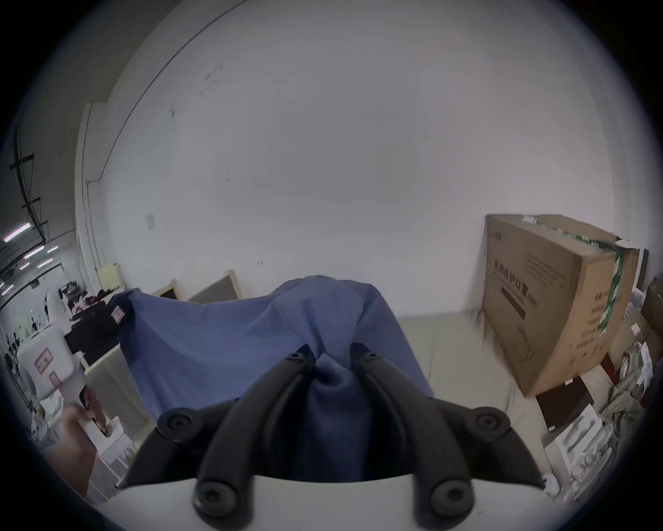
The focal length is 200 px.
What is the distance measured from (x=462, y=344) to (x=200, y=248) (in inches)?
68.93

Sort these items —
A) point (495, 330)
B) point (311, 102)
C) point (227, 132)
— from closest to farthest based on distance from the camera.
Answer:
1. point (495, 330)
2. point (311, 102)
3. point (227, 132)

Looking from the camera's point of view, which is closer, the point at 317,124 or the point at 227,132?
the point at 317,124

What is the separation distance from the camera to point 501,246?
0.618m

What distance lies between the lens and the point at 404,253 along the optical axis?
910 millimetres

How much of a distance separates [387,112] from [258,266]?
111.6 cm

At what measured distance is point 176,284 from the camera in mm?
1534

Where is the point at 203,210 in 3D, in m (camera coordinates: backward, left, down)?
(-1.163, 0.904, -0.390)

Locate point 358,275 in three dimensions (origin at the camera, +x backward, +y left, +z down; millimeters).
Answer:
(-1012, -143, 47)

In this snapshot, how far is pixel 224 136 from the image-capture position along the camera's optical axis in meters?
0.937

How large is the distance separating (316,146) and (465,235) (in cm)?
83.8

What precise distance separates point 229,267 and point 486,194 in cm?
158.1

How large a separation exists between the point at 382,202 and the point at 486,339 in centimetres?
80.5

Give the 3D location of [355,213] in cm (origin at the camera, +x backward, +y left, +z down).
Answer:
(-91.1, -11.5, -24.9)

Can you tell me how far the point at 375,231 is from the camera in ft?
3.006

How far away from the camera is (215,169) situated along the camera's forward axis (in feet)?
3.381

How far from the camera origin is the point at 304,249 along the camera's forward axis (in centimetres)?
105.2

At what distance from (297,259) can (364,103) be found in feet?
2.910

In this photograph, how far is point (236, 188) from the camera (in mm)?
1038

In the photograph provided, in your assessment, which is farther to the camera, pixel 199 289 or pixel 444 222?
pixel 199 289

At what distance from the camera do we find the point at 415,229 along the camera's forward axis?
85.5 cm

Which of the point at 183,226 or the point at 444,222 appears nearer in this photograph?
the point at 444,222

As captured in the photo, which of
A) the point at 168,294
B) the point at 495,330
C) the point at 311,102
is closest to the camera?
the point at 495,330
